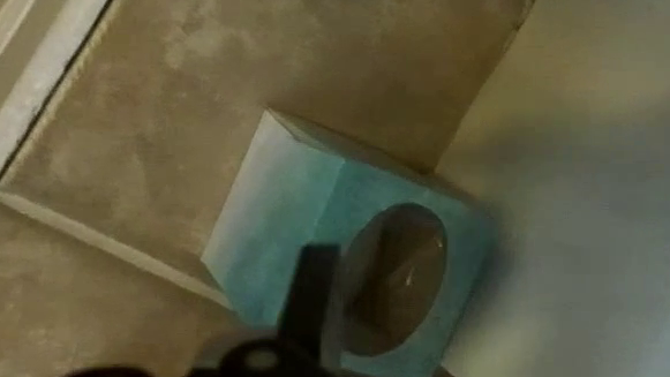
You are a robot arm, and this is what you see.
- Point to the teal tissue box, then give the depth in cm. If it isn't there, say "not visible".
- (348, 200), 44.4 cm
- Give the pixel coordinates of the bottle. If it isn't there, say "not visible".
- not visible
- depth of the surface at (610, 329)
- 43.2 cm
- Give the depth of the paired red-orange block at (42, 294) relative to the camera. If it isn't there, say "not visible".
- not visible
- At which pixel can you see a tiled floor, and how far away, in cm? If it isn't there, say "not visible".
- (128, 166), 52.4 cm
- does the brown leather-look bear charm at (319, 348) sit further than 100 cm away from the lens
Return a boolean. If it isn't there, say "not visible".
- not visible
